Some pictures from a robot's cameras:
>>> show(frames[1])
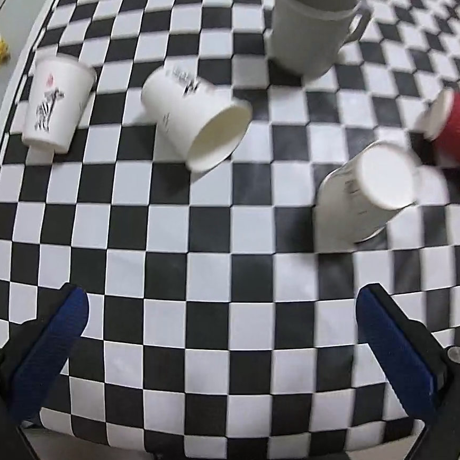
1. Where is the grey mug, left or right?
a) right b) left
a
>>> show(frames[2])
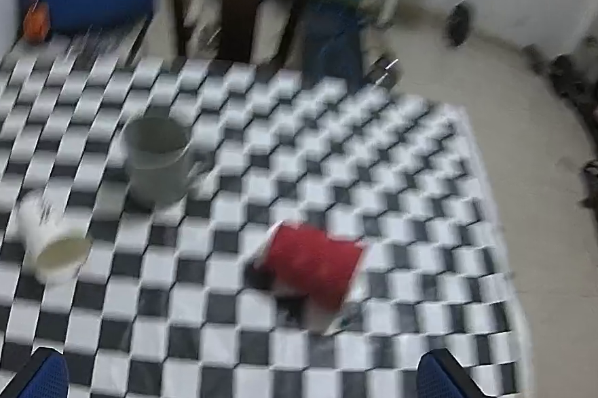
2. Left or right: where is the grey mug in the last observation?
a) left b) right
a
